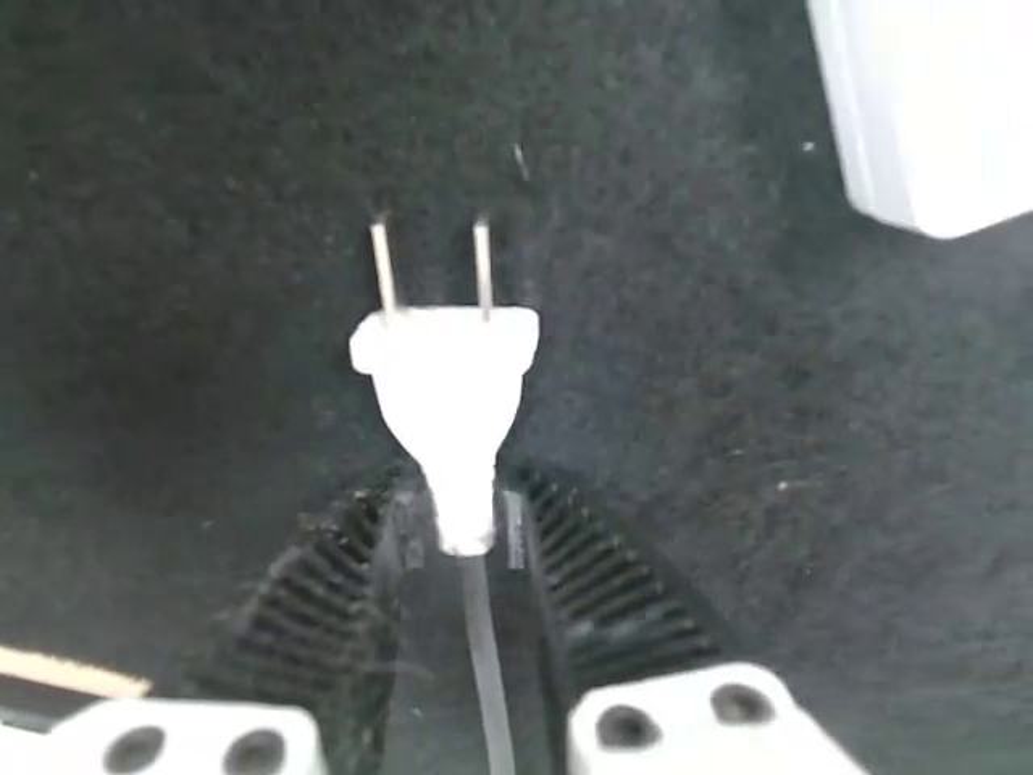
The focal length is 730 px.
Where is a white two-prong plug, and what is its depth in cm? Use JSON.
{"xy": [446, 367], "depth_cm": 10.1}
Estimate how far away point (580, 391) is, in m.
0.11
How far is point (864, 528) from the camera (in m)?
0.12
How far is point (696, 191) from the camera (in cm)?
9.6
